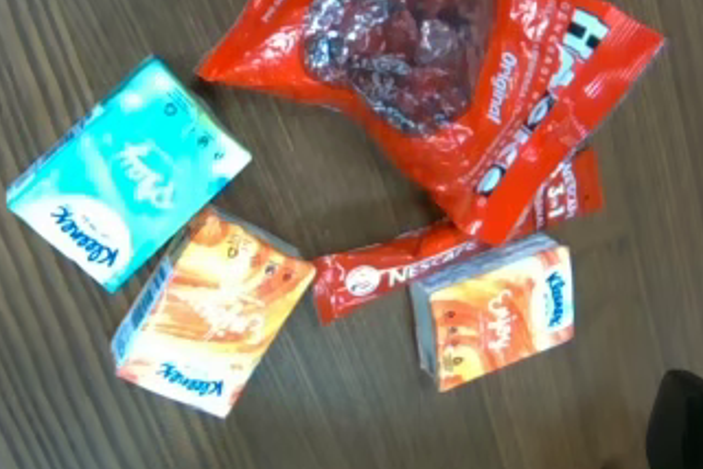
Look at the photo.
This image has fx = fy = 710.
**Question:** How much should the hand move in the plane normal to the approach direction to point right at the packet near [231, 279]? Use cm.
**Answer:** 2.5 cm to the left and 9.0 cm down

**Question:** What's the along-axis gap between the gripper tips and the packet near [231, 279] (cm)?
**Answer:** 15.7 cm

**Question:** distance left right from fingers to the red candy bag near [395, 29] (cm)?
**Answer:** 3.6 cm to the right

